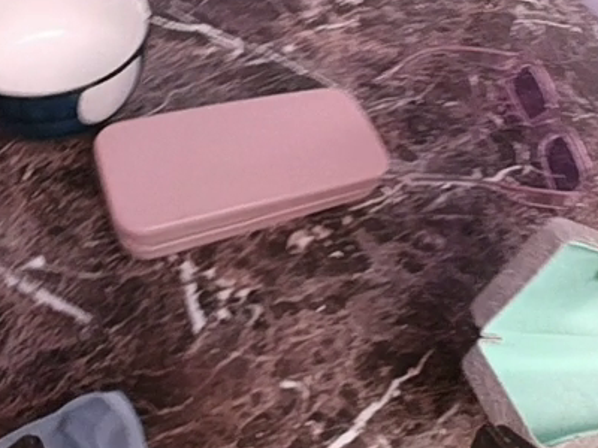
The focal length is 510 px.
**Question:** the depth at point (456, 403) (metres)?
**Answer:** Point (456, 403) sits about 0.269 m away.

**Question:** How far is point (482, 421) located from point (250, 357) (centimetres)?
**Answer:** About 13.9 cm.

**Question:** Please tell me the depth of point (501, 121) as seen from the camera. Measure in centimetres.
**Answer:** Looks like 40.7 cm.

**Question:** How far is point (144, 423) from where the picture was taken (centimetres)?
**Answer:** Somewhere near 21.7 cm.

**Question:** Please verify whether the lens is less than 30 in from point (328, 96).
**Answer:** Yes.

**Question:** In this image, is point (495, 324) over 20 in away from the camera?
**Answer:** No.

